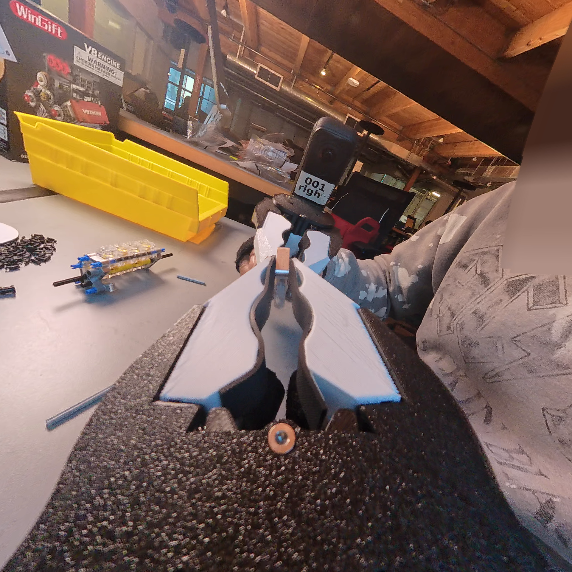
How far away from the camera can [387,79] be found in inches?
136.16

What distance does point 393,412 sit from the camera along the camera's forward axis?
6.1 centimetres

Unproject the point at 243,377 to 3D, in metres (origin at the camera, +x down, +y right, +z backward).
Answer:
(0.026, -0.012, -0.069)

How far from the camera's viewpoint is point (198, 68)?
464.5 cm

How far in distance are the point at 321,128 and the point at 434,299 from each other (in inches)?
10.94

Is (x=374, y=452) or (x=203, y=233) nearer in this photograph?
(x=374, y=452)

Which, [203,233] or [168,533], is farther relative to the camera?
[203,233]

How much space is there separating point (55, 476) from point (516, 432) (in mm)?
330

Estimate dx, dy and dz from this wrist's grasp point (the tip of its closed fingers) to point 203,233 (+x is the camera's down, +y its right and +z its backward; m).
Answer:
(-0.100, -0.181, -0.371)

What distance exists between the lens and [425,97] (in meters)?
3.515

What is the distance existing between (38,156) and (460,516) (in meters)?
0.603

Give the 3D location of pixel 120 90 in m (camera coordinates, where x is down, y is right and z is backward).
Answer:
(-0.440, -0.373, -0.540)

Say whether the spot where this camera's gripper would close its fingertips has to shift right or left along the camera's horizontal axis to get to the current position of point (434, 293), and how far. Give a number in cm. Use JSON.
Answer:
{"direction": "right", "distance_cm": 24.3}

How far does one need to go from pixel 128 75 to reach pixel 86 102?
3223mm

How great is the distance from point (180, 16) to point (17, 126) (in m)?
6.015

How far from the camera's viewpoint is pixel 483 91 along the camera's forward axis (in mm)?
3255

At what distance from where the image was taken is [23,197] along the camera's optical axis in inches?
14.19

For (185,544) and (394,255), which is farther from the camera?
(394,255)

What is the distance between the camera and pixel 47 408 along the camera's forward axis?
15.5cm

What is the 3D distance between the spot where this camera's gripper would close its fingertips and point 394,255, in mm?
365

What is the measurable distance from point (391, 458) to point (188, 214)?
0.444m

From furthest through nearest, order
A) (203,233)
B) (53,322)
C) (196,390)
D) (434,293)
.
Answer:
(203,233) > (434,293) > (53,322) > (196,390)

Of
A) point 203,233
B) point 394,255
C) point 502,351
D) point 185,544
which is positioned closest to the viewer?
point 185,544

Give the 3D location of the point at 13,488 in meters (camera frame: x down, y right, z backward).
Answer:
(0.103, -0.138, -0.122)

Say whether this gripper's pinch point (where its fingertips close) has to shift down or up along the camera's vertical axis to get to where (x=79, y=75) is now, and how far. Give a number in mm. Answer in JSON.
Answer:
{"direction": "up", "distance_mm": 396}

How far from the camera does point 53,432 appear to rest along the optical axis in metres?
0.146

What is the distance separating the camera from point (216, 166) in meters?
0.649
